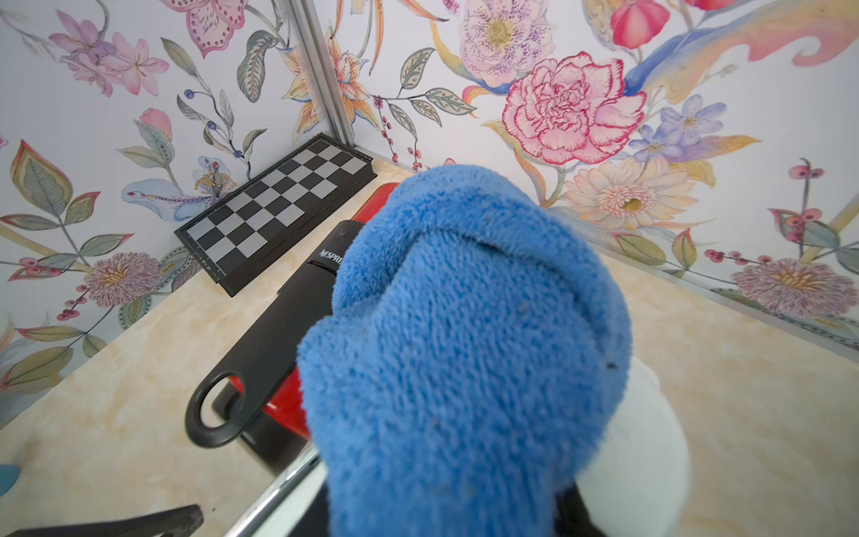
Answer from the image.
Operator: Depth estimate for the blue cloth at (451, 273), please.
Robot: The distance between the lens and the blue cloth at (451, 273) is 2.6 in.
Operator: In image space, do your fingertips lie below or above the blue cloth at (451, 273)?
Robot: The fingertips appear below the blue cloth at (451, 273) in the shot.
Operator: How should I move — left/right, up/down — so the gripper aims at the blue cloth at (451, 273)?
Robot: To aim the arm at the blue cloth at (451, 273), jog it 0.3 in right and 2.2 in up.
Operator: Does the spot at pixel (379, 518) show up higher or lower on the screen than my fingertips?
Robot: The spot at pixel (379, 518) is lower in the image.
